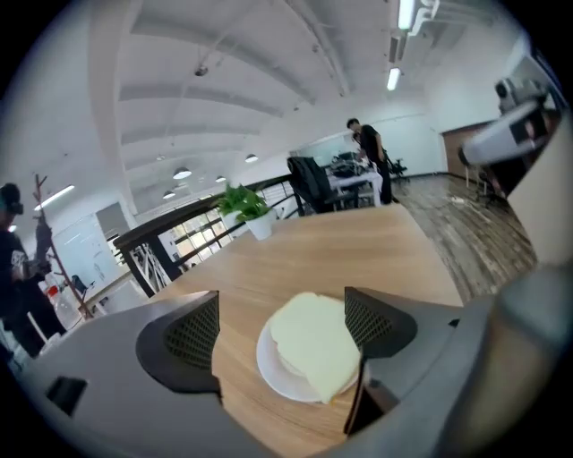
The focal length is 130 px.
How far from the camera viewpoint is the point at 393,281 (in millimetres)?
191

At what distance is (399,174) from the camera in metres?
3.59

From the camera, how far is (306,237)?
1.538ft

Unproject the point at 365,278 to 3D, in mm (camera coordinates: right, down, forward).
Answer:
(153, 98, 224)

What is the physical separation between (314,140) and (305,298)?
6.10m

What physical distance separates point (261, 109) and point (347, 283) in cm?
559.7

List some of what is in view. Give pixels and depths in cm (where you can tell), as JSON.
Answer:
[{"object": "wooden table", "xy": [358, 250], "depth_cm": 30.5}, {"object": "round white plate", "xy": [271, 373]}]

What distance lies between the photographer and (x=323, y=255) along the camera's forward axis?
0.34 meters

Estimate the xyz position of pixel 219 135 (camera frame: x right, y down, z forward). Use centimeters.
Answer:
(-252.8, -357.0, 436.7)

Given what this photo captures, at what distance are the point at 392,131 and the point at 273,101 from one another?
4.22 m

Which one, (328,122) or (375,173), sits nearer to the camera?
(375,173)

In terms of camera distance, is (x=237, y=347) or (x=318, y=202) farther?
(x=318, y=202)

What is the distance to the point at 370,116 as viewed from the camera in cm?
349.9

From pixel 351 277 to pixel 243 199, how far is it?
1.557 feet

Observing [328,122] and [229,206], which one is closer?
[229,206]

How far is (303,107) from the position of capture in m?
4.32

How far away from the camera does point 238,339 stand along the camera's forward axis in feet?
0.60

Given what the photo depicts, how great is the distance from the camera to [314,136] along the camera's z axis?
4.87 meters
